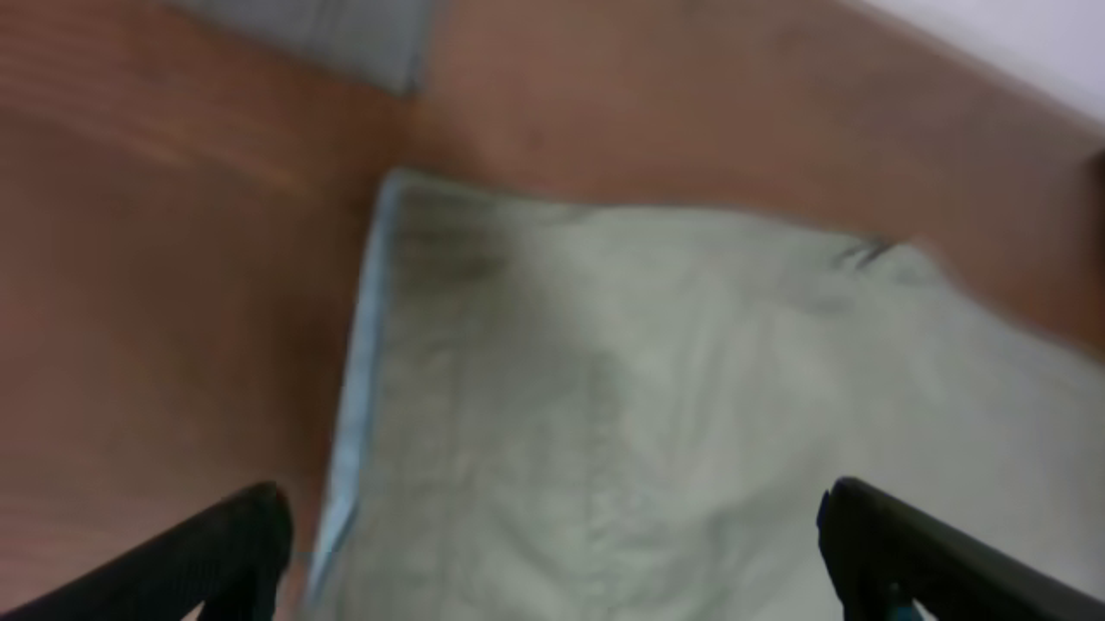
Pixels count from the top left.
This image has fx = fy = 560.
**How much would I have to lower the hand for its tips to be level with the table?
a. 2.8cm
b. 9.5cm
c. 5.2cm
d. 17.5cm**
d. 17.5cm

